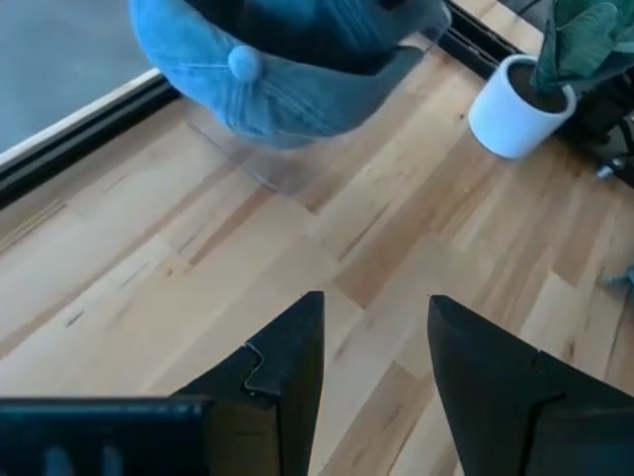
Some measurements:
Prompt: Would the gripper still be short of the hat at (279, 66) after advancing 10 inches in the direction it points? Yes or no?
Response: no

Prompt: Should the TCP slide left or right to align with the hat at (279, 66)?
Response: left

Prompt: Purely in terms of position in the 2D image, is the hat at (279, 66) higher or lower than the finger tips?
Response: higher

